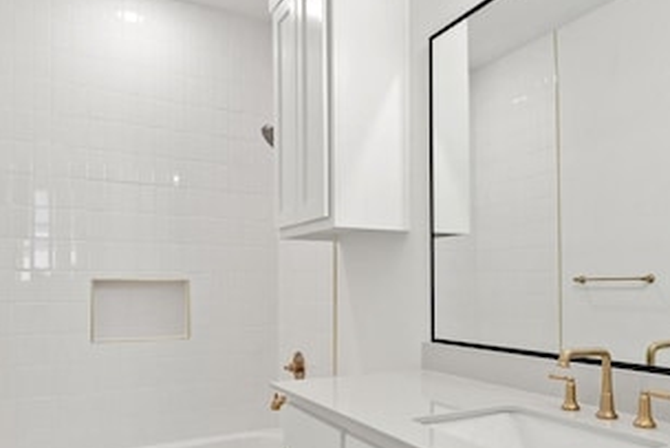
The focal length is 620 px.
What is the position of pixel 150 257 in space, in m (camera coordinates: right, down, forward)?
(-0.90, 0.18, 3.28)

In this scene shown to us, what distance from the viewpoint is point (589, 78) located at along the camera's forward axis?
1.44 metres

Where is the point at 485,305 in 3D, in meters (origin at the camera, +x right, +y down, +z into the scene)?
(0.45, 0.24, 1.74)

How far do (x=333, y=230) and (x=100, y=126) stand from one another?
166cm

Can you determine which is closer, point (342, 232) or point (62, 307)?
point (342, 232)

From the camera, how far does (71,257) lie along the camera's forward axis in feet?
10.3

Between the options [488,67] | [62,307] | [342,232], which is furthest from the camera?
[62,307]

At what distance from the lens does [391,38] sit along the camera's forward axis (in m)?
2.12

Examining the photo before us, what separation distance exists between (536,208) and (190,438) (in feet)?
7.89

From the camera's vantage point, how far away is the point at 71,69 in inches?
126

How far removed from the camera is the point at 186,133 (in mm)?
3405

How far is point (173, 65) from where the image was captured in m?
3.41

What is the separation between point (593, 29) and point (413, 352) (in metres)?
1.15

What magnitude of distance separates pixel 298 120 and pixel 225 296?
1.49m

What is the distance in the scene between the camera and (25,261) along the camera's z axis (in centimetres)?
305

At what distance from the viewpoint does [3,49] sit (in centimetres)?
309

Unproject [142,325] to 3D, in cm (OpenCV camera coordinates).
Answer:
(-96, 53, 328)

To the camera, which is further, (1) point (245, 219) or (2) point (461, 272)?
(1) point (245, 219)

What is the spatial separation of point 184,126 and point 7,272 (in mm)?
1076

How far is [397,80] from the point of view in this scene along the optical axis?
6.93 ft

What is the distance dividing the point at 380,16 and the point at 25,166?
188 centimetres

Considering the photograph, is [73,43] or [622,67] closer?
[622,67]

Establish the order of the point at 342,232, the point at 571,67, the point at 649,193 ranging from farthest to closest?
the point at 342,232 → the point at 571,67 → the point at 649,193
